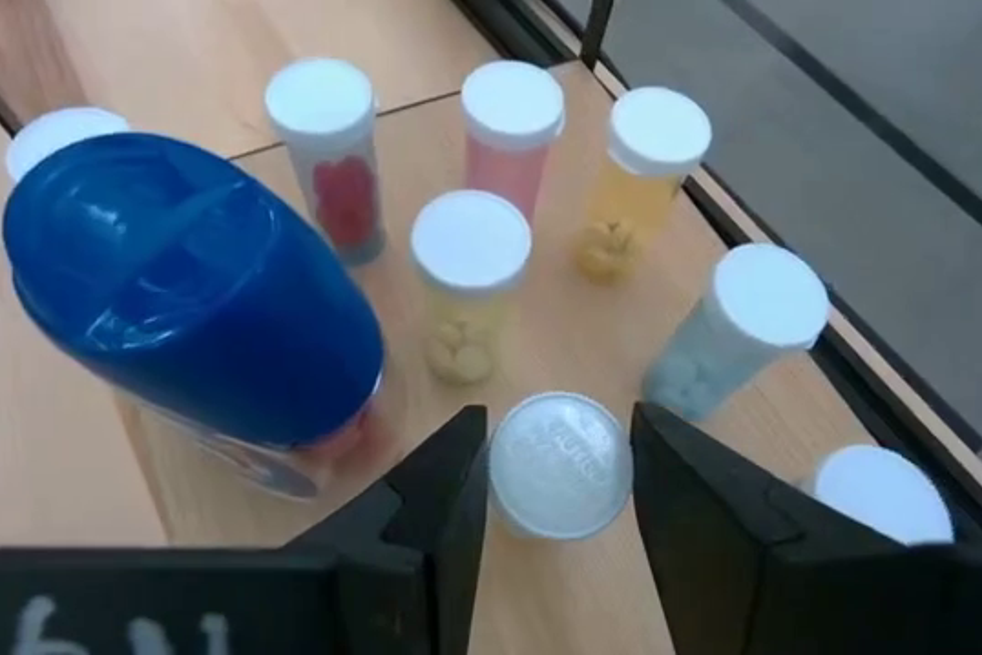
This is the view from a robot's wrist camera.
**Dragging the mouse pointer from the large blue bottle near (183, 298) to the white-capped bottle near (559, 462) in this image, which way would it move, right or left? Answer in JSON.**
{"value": "right"}

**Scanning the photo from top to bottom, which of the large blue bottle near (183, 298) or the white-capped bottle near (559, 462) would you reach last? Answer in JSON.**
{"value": "the white-capped bottle"}

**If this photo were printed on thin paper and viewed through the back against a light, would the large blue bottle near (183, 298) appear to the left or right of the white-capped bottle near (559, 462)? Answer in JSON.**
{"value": "right"}

